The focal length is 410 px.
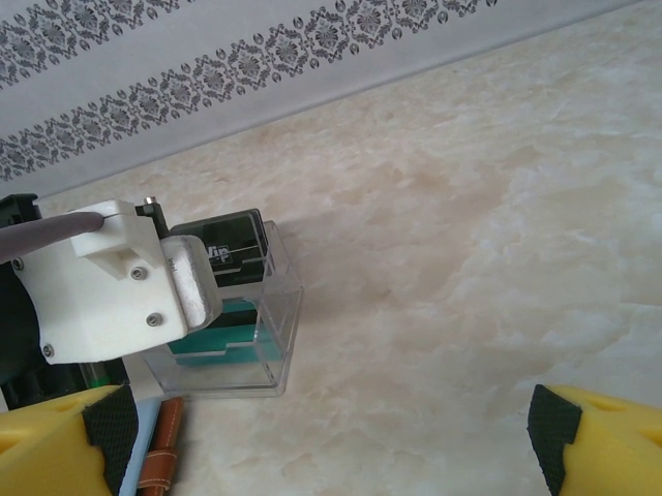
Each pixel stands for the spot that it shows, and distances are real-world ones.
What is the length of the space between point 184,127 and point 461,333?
0.561 m

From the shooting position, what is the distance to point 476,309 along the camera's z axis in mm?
278

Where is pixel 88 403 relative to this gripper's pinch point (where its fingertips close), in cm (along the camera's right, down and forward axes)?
(-4.9, -0.5, -1.3)

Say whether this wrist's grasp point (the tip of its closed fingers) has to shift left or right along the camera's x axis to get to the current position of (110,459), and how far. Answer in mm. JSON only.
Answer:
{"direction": "left", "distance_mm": 47}

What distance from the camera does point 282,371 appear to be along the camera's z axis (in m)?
0.298

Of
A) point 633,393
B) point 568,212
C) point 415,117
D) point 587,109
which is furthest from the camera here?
point 415,117

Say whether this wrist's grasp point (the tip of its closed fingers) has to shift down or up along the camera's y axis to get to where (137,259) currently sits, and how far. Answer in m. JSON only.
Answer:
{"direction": "up", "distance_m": 0.032}

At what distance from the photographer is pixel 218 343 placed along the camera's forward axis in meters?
0.307

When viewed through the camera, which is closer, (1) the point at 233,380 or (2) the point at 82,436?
(2) the point at 82,436

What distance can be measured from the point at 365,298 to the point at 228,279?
0.111 m

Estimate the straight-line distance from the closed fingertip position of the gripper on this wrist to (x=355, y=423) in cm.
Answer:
17.9

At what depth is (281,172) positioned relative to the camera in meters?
0.489

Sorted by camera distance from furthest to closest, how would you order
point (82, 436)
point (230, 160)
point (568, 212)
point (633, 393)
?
point (230, 160)
point (568, 212)
point (633, 393)
point (82, 436)

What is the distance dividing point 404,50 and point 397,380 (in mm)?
457

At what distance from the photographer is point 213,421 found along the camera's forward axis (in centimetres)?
29.5

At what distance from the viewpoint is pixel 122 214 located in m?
0.151

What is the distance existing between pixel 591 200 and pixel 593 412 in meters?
0.279

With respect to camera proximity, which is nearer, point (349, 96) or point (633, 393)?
point (633, 393)

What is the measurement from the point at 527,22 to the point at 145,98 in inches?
21.56

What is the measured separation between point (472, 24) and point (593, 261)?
387 millimetres

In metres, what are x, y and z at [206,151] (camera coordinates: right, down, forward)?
(-0.186, -0.151, 0.606)

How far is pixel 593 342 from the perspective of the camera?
0.775 ft

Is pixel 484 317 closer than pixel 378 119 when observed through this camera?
Yes

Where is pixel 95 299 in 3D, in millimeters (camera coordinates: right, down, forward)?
(-97, 19, 166)

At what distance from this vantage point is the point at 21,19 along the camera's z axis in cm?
54.9

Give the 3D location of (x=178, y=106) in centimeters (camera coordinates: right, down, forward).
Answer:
(-23.7, -22.6, 62.8)

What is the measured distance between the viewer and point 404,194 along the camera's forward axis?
382 mm
